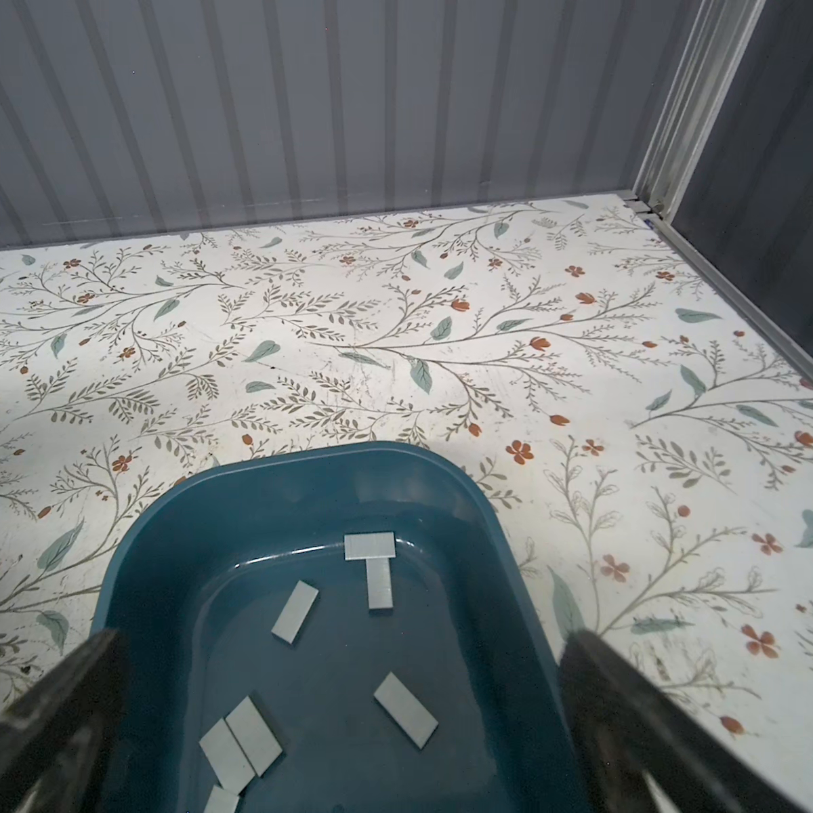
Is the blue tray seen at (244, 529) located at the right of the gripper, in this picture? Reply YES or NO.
NO

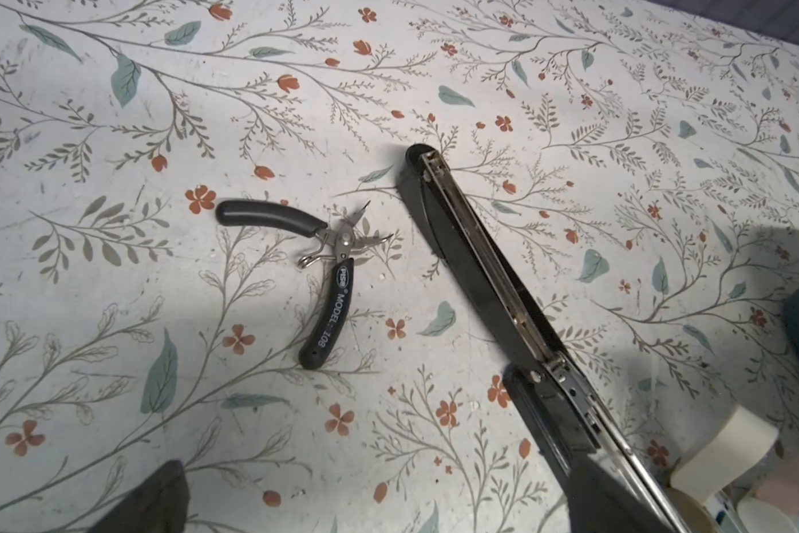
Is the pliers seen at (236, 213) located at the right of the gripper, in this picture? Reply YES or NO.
NO

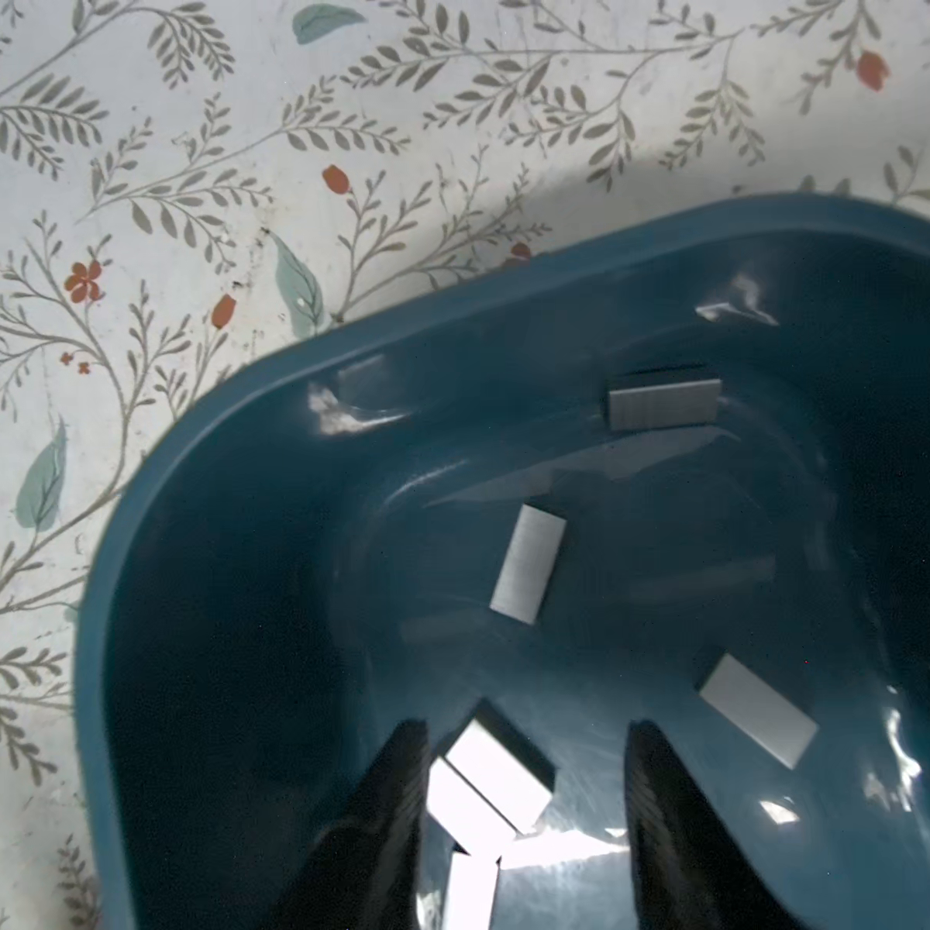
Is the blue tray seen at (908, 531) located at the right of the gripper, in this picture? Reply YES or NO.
YES

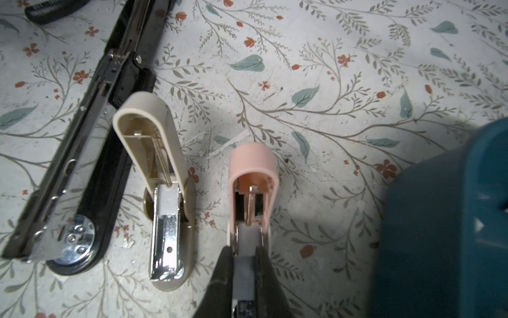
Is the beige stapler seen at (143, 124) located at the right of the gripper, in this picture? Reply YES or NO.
NO

